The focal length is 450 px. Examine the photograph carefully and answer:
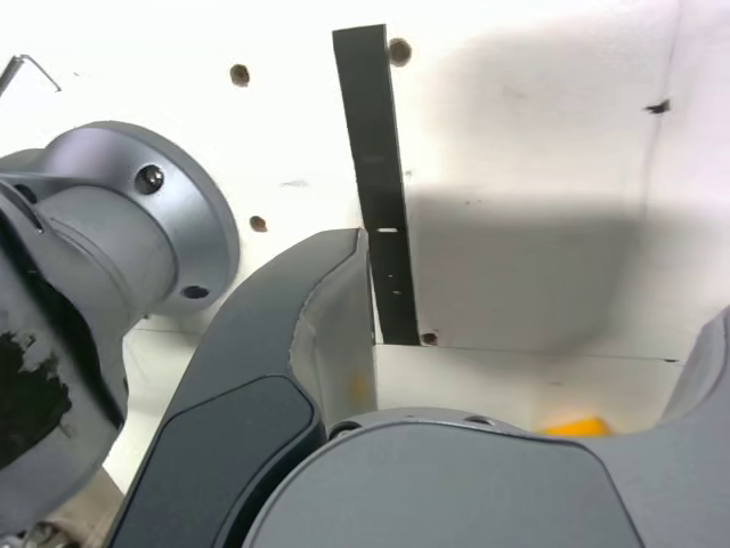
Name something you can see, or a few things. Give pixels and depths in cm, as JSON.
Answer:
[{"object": "strip", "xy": [380, 188], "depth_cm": 19.0}]

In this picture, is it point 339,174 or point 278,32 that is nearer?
point 278,32

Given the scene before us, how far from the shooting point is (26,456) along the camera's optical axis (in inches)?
5.65

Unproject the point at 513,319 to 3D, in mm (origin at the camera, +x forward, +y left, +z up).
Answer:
(212, -73, -21)

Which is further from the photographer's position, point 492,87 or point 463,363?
point 463,363

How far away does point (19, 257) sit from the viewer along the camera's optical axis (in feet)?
0.445

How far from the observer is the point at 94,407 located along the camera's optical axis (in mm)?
167

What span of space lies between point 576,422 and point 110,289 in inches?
9.33

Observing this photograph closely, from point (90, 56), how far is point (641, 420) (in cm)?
31.2

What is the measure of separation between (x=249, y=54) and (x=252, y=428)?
0.152 meters

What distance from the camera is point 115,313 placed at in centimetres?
17.3

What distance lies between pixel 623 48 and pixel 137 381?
0.332m

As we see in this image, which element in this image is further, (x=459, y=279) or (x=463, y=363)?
(x=463, y=363)

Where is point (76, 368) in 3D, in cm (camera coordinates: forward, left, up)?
(15.9, 10.2, -3.4)

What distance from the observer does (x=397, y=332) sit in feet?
0.763

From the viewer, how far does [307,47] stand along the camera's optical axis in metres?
0.165

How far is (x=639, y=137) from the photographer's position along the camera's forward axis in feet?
0.514

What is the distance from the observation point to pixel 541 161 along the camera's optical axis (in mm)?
169
